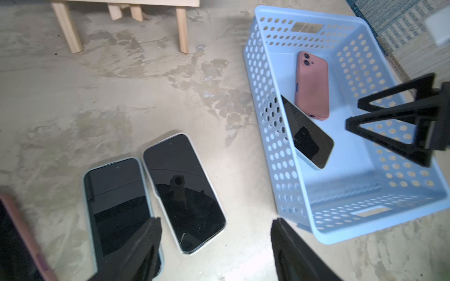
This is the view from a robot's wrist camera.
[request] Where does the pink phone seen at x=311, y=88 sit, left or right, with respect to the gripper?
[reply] Right.
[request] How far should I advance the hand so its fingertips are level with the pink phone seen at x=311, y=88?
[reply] 272 mm from the fingertips.
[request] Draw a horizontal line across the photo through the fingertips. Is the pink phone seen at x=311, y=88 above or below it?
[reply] The pink phone seen at x=311, y=88 appears above the fingertips in the photo.
